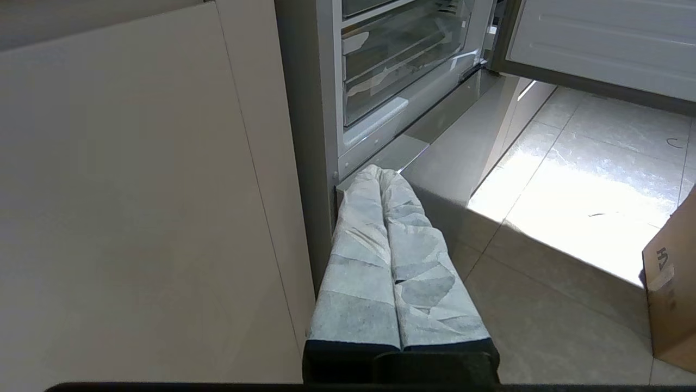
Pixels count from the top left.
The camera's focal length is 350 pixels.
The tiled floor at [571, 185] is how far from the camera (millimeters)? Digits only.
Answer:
1539
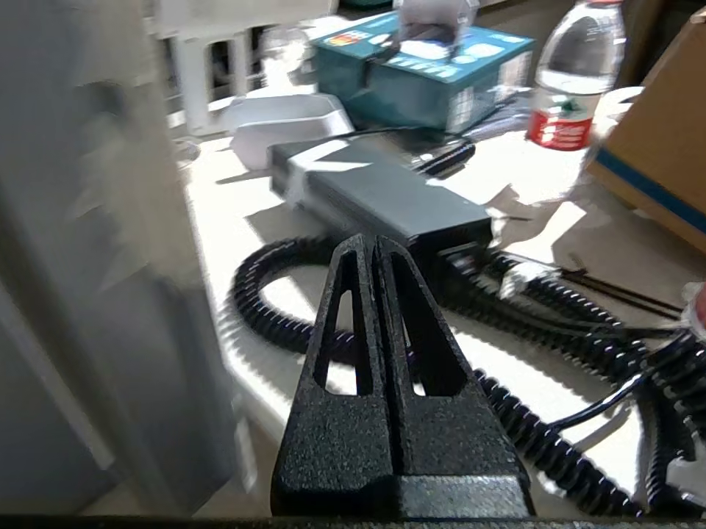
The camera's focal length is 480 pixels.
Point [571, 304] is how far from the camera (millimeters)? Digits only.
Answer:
378
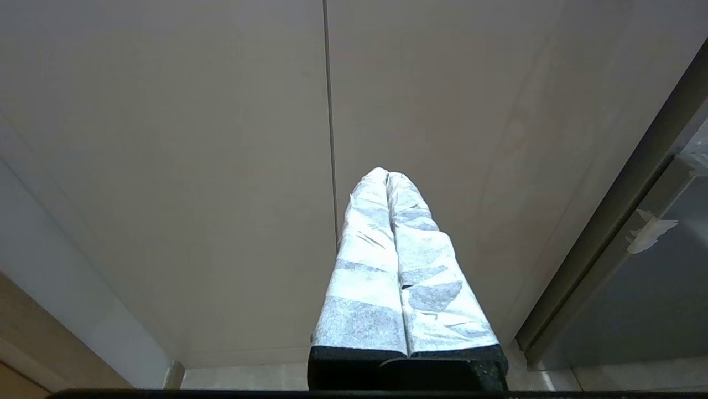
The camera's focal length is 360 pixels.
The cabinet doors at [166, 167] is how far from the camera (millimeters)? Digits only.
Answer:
703
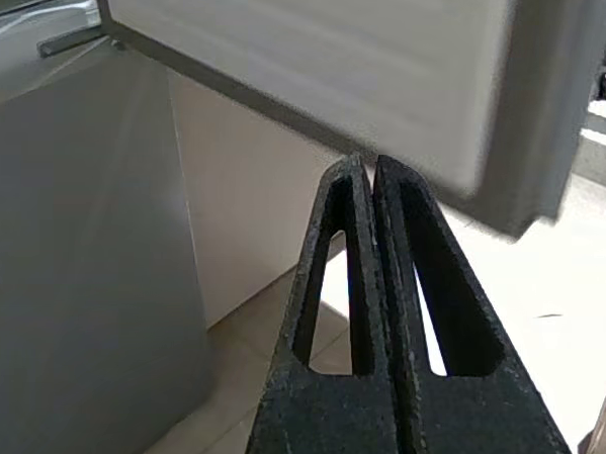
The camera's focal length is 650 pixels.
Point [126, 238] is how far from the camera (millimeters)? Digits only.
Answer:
868
